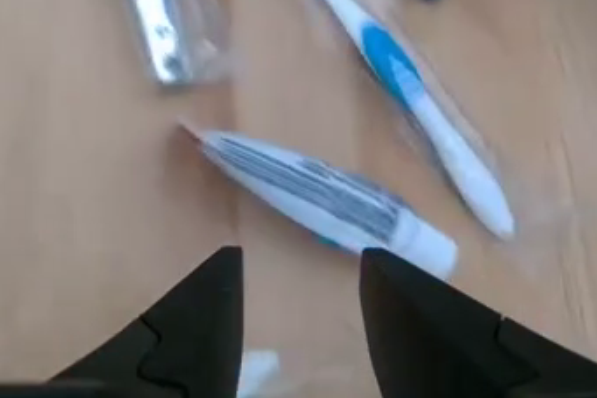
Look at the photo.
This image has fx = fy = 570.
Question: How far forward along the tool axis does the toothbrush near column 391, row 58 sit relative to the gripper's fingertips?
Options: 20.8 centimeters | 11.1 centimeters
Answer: 11.1 centimeters

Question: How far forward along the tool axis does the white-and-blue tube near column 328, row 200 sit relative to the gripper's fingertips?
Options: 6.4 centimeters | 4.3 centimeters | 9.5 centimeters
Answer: 6.4 centimeters

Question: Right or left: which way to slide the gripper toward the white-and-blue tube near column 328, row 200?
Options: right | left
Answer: right

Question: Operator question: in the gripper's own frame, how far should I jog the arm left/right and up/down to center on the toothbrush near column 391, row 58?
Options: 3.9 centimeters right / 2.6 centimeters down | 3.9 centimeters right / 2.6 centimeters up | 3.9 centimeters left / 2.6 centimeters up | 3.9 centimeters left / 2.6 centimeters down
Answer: 3.9 centimeters right / 2.6 centimeters up

